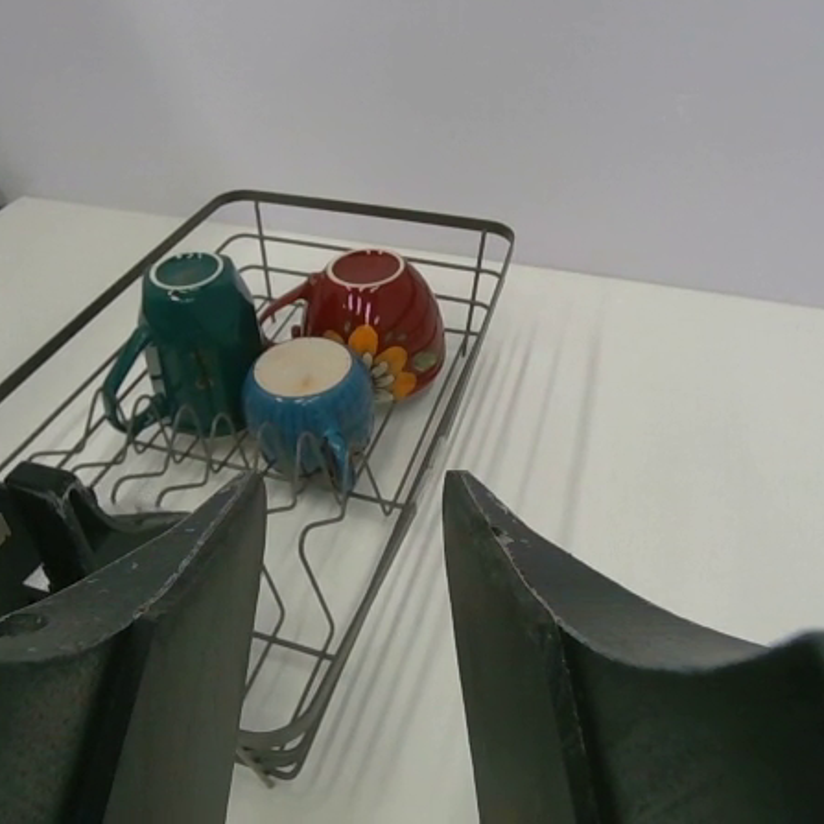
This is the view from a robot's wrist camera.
Reading the image from right to left, which do you come to first, the red patterned cup or the teal mug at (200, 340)?
(a) the red patterned cup
(b) the teal mug
Answer:
(a)
If a bug swapped left and right in a detector, which object would it wrongly call the right one, the red patterned cup or the teal mug?
(a) the teal mug
(b) the red patterned cup
Answer:
(a)
